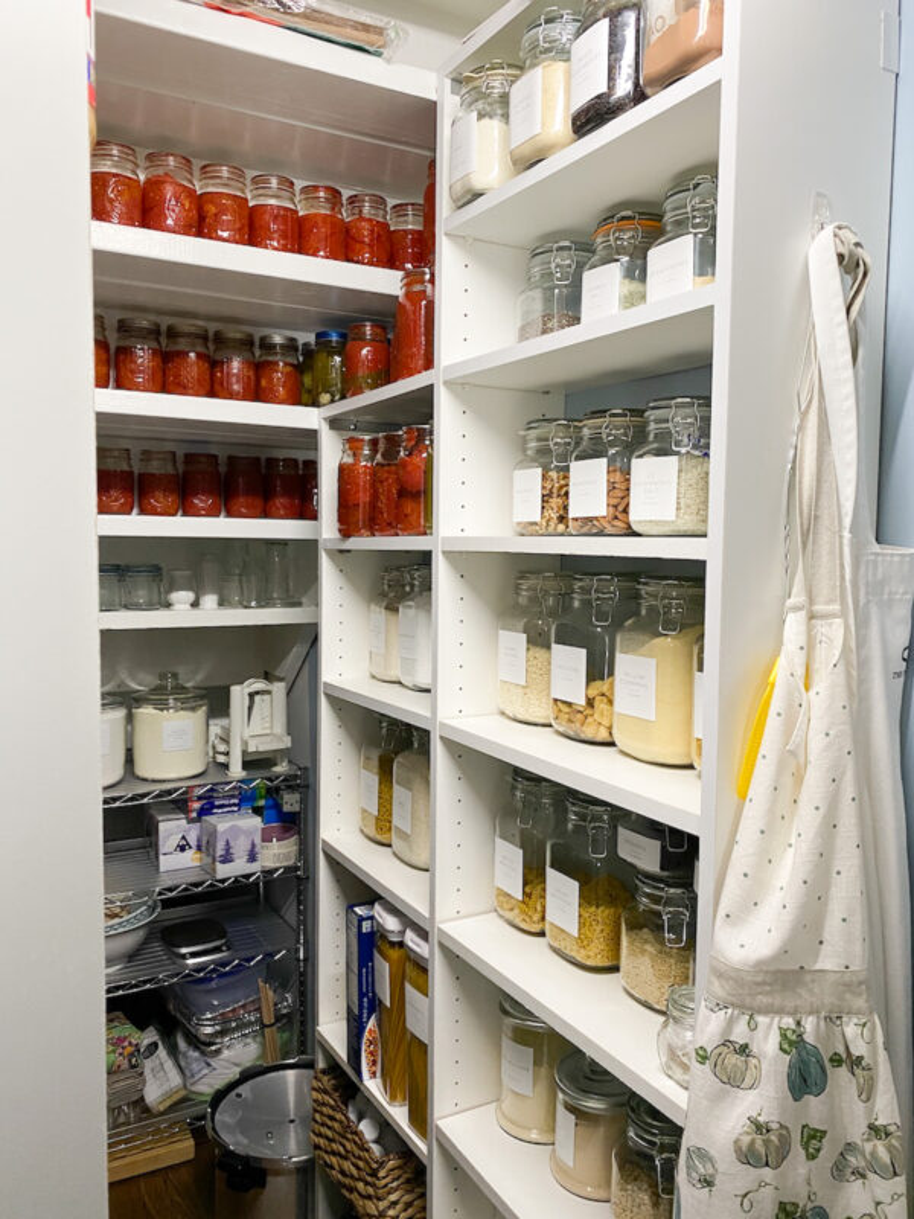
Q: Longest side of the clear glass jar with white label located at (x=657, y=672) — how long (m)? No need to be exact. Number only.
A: 0.2
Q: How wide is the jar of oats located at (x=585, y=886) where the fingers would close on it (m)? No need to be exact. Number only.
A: 0.1
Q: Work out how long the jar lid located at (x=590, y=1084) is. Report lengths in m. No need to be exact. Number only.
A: 0.1
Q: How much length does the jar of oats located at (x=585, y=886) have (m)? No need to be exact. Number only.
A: 0.2
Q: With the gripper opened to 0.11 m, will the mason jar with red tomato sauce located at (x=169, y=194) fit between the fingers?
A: Yes.
